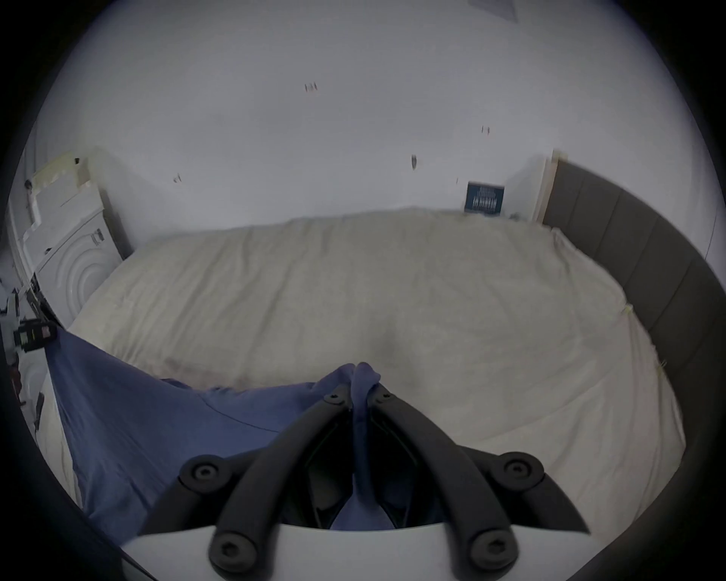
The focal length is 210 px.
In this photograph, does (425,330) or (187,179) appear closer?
(425,330)

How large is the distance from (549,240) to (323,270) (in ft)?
2.38

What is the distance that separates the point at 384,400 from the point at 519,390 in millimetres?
270

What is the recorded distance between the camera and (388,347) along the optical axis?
12.00 inches

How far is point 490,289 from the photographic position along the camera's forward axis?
0.38m

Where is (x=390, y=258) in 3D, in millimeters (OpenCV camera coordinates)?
(62, -73, 482)

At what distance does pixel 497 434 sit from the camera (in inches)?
7.58

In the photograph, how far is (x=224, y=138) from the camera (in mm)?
552

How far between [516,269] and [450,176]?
1.494 feet

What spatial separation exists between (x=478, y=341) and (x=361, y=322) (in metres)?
0.19

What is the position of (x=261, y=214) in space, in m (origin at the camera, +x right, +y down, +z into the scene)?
(-0.405, -0.304, 0.763)

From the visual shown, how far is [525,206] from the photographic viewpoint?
0.73 meters

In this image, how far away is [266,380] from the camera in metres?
0.27

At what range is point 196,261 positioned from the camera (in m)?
0.54

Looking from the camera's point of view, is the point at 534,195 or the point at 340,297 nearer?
the point at 340,297

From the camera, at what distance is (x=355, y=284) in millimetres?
419

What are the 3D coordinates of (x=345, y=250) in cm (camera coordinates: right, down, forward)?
(-4.3, -9.9, 52.0)

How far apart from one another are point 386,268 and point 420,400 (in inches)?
11.08

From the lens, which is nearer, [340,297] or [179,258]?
[340,297]

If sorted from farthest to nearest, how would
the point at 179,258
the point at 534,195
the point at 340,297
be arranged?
the point at 534,195
the point at 179,258
the point at 340,297

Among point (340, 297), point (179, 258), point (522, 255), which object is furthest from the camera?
point (179, 258)

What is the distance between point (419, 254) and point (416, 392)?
1.084 ft

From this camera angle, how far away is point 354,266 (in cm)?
46.7
